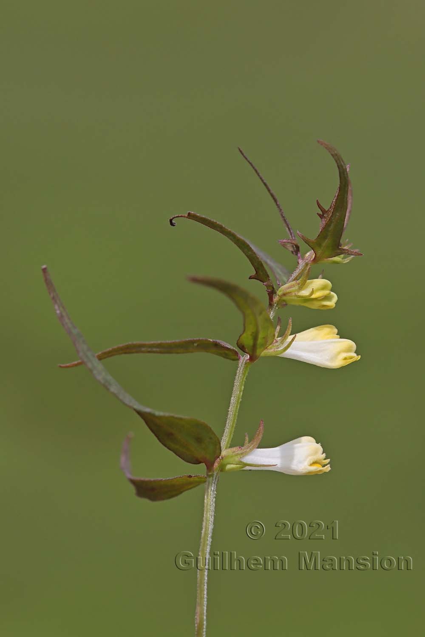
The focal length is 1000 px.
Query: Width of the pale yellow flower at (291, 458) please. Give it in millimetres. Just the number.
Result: 6
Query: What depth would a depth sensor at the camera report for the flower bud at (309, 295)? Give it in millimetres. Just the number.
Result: 159
